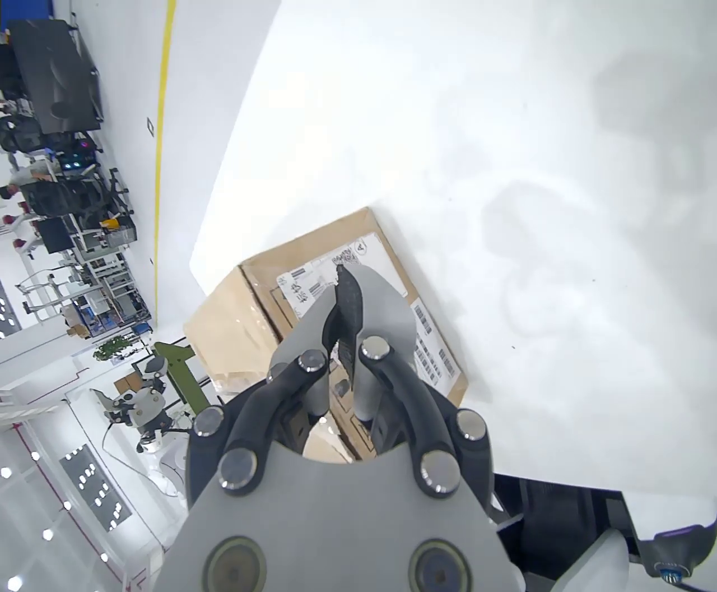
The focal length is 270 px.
Input: Which sits closer to the camera, point [135, 526] or point [287, 276], in this frame?
Output: Point [287, 276].
Input: Which sits closer to the camera, point [373, 200] or point [86, 438], in this frame?
Output: Point [373, 200].
Input: Which sits closer to the camera, point [280, 396] or point [574, 405], in this frame?
Output: Point [280, 396].
Input: Straight-line distance, point [105, 84] to point [135, 526]?
Output: Roughly 299.2 inches.
Input: please estimate depth for point [105, 84]
Output: Roughly 93.2 inches.
Input: how far is point [287, 276] from point [574, 405] in real life
Output: Roughly 11.3 inches.
